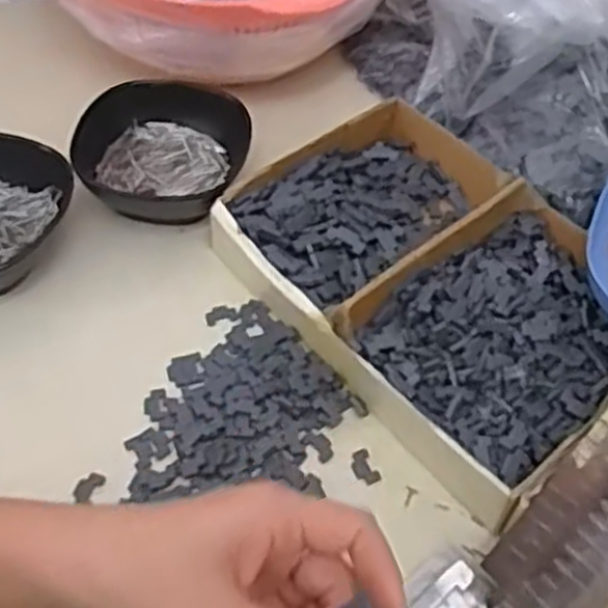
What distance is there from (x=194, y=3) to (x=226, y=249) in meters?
0.157

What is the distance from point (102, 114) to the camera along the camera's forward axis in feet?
1.789

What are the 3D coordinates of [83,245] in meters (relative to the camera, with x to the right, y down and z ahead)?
(-0.136, -0.038, 0.520)

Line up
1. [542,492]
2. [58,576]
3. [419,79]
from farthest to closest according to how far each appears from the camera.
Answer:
1. [419,79]
2. [542,492]
3. [58,576]

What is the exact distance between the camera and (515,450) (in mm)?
414

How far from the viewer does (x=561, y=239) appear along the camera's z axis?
503 millimetres

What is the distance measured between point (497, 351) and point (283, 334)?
121 mm

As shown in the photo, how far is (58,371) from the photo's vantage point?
47.2cm

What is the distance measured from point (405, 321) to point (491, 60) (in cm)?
19.9

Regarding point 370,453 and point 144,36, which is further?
point 144,36

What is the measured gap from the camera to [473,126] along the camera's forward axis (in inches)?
22.27

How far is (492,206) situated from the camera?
1.580 ft

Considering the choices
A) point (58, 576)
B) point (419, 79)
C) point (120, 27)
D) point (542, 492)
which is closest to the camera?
point (58, 576)

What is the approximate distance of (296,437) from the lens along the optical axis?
0.452m

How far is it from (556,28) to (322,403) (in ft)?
0.890

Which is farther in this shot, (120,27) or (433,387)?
(120,27)

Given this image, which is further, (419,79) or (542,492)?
(419,79)

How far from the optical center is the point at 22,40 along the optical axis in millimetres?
676

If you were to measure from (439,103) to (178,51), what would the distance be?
0.626 feet

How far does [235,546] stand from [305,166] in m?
0.272

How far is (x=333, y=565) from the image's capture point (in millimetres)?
340

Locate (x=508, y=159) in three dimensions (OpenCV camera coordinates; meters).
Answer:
(0.136, -0.096, 0.532)

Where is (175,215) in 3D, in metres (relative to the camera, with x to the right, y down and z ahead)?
(-0.078, -0.056, 0.510)
